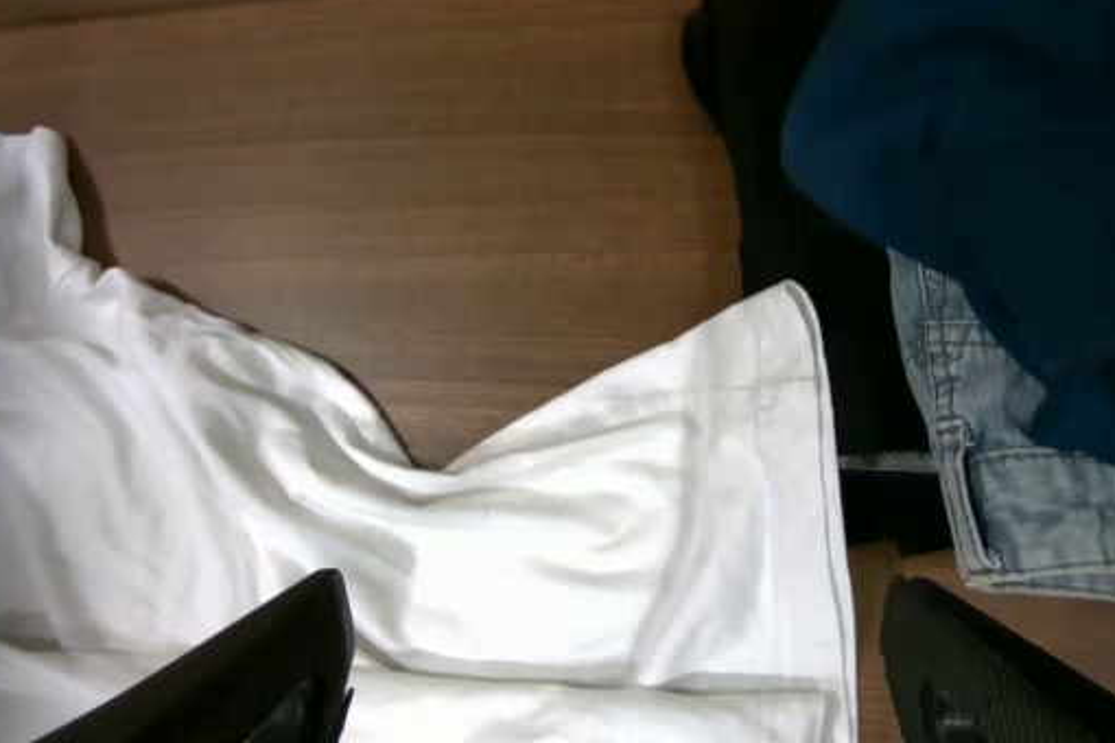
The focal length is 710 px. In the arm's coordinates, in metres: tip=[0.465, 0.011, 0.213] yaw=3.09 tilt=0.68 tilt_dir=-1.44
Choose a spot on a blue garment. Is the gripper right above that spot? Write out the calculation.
Blue garment: at (1063, 119)
Where the gripper would land: (703, 548)
Error right in the picture ≈ 0.118 m
Error up in the picture ≈ 0.134 m
Picture right, in the arm's axes = (cos(yaw), sin(yaw)) = (cos(3.09), sin(3.09)) = (-0.999, 0.052)
Picture up, in the arm's axes = (-sin(yaw), cos(yaw)) = (-0.052, -0.999)
Move = error right · picture right + error up · picture up = 0.118 · (-0.999, 0.052) + 0.134 · (-0.052, -0.999) = (-0.125, -0.128) m
Target = tip + move = (0.465, 0.011) + (-0.125, -0.128) = (0.340, -0.117) m
Length of the move = √((-0.125)² + (-0.128)²) = 0.179 m
Lined up (within 0.02 m)? 0.179 ≥ 0.02, so no
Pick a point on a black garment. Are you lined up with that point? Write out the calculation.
Black garment: at (753, 31)
Where the gripper would land: (703, 548)
Error right in the picture ≈ 0.027 m
Error up in the picture ≈ 0.226 m
Picture right, in the arm's axes = (cos(yaw), sin(yaw)) = (cos(3.09), sin(3.09)) = (-0.999, 0.052)
Picture up, in the arm's axes = (-sin(yaw), cos(yaw)) = (-0.052, -0.999)
Move = error right · picture right + error up · picture up = 0.027 · (-0.999, 0.052) + 0.226 · (-0.052, -0.999) = (-0.039, -0.224) m
Target = tip + move = (0.465, 0.011) + (-0.039, -0.224) = (0.426, -0.213) m
Length of the move = √((-0.039)² + (-0.224)²) = 0.227 m
Lined up (within 0.02 m)? 0.227 ≥ 0.02, so no
